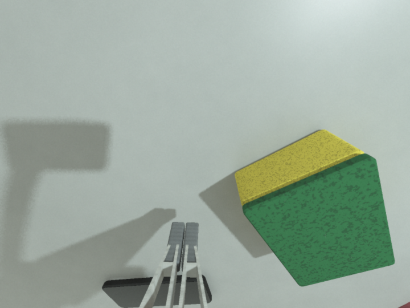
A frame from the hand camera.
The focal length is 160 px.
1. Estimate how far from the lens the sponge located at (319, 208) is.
9.5 centimetres
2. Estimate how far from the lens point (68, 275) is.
22.0 centimetres
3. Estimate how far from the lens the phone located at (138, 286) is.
21.5 centimetres
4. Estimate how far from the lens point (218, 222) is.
16.3 centimetres
